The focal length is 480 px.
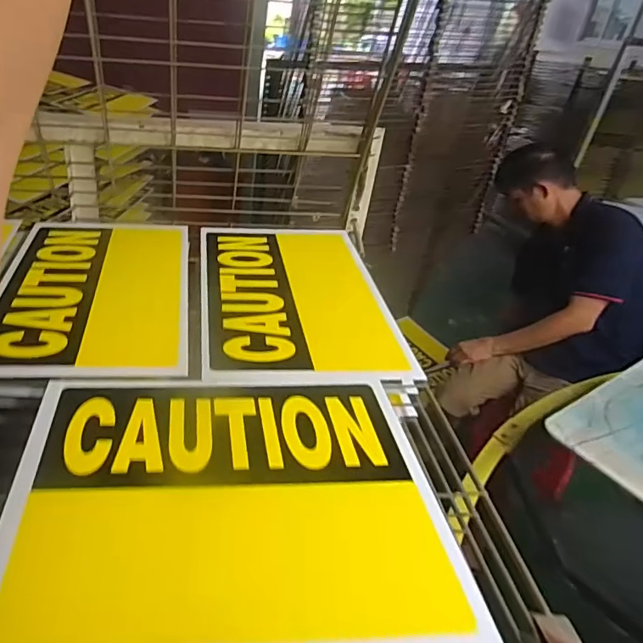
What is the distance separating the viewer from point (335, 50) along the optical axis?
1.483m

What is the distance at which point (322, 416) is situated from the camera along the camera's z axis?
1.632 feet

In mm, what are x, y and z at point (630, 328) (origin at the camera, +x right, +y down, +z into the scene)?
(902, 2, 1669)

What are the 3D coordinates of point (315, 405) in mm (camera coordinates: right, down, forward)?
(-13, 82, 509)

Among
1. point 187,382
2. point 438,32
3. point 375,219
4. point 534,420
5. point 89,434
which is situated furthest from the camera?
point 375,219

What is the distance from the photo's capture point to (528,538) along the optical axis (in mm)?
1479

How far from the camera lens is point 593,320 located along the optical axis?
1672mm

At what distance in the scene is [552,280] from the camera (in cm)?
169.4

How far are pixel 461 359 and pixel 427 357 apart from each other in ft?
1.963

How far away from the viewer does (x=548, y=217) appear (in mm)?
1681

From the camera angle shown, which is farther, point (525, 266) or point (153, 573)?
point (525, 266)

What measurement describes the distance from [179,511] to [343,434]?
0.559 feet

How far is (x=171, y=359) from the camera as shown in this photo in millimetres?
528

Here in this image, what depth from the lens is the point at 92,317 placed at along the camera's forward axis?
0.549 metres

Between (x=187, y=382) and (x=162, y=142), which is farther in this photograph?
(x=162, y=142)

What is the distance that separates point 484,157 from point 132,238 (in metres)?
1.782

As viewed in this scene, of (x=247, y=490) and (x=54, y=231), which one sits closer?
(x=247, y=490)

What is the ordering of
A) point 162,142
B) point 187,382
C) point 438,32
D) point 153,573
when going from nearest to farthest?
point 153,573 < point 187,382 < point 162,142 < point 438,32

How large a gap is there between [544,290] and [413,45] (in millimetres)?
951

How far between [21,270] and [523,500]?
137.8 centimetres

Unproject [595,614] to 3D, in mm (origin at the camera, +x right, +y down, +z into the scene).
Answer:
(675, 741, 1505)

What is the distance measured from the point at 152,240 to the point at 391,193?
1.370 metres

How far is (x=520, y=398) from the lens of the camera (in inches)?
71.70
